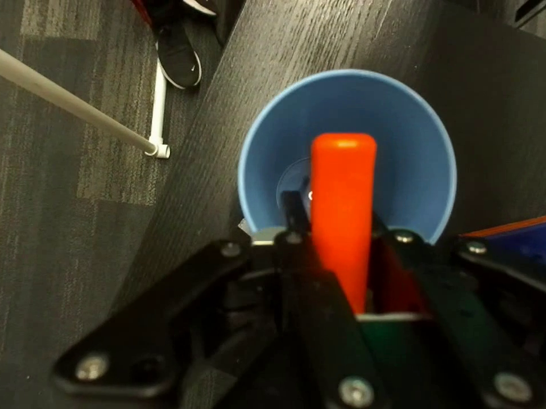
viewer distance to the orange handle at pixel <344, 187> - 13.6 centimeters
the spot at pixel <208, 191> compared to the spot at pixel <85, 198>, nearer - the spot at pixel <208, 191>
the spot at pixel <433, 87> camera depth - 35.0 centimeters
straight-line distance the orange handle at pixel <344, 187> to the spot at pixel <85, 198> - 136.6 centimeters
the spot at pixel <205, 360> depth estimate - 10.7 centimeters
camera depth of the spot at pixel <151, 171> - 134.3 centimeters
